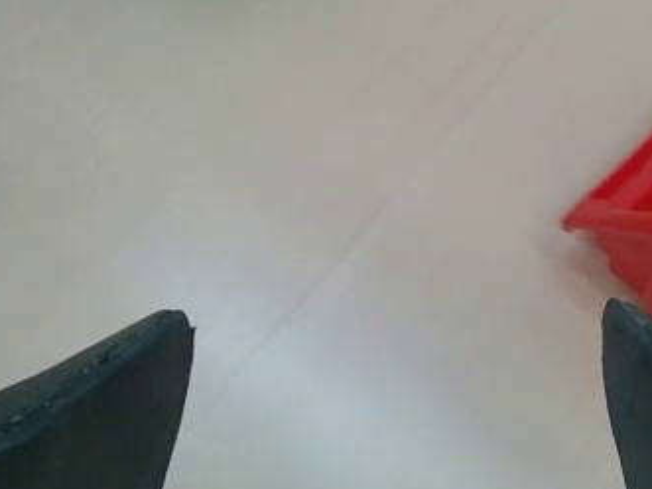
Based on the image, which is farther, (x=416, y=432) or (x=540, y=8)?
(x=540, y=8)

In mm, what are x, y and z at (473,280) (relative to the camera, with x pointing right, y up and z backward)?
(69, -17, -358)

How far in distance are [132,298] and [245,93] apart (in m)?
0.124

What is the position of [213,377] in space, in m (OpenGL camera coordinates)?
(-0.049, -0.059, -0.355)

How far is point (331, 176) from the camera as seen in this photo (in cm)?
39.3

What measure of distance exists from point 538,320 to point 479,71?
0.143 meters

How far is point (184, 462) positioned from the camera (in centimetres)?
34.0

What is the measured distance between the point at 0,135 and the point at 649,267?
0.334 m

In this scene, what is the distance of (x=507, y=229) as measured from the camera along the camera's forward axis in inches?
14.43

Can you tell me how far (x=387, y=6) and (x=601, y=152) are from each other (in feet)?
0.488

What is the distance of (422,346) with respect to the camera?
13.66 inches

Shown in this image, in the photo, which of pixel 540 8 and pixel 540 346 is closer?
pixel 540 346

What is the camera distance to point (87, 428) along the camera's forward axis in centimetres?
10.9

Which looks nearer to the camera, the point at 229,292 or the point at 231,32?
the point at 229,292

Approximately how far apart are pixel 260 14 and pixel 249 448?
24.2cm

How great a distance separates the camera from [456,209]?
1.231 ft

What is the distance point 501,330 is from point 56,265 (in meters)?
0.214

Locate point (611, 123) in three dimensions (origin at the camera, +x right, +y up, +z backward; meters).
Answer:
(0.146, 0.062, -0.384)

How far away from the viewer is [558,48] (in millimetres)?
410

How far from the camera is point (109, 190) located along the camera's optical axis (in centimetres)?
40.6

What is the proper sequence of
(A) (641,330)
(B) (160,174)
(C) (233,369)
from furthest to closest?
(B) (160,174) → (C) (233,369) → (A) (641,330)

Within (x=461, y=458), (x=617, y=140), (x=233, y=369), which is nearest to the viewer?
(x=461, y=458)

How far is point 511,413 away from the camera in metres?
0.328
